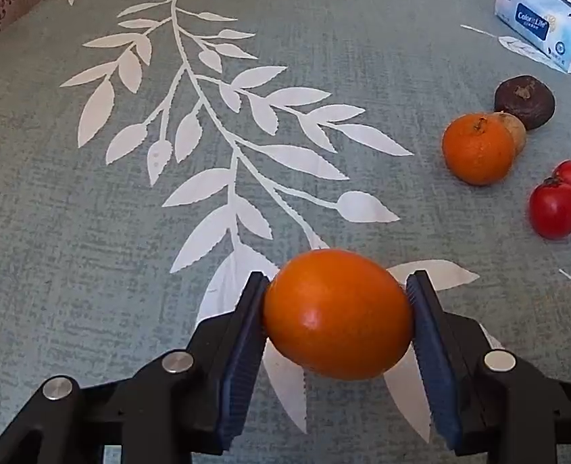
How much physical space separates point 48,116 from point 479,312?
240 millimetres

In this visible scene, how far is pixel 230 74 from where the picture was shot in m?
0.245

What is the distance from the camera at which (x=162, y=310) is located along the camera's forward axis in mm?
151

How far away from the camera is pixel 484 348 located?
0.274 feet

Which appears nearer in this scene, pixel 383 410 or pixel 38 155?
pixel 383 410

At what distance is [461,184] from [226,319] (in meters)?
0.155

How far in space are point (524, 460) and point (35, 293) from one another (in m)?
0.166

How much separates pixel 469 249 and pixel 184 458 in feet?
0.510

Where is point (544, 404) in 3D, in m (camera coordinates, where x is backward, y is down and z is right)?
(-0.062, 0.034, 0.046)

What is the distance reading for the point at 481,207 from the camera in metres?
0.195

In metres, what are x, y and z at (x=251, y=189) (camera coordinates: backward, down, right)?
(-0.192, -0.019, -0.016)

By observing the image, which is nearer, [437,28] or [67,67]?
[67,67]

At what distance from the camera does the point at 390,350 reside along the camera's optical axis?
0.336ft

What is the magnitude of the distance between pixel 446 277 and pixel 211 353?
11.5cm

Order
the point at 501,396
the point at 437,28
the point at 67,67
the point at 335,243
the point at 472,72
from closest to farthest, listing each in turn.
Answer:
the point at 501,396
the point at 335,243
the point at 67,67
the point at 472,72
the point at 437,28

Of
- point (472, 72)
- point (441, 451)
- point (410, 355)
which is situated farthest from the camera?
point (472, 72)

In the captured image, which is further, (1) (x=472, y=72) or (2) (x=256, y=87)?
(1) (x=472, y=72)

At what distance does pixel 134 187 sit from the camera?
0.185 m

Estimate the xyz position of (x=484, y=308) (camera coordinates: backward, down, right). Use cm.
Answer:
(-16.0, 3.4, 8.2)

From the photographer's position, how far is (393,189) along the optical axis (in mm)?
198

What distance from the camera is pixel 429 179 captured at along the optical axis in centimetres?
20.5

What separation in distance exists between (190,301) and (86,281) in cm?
4.4

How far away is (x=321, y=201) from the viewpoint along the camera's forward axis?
19.0cm
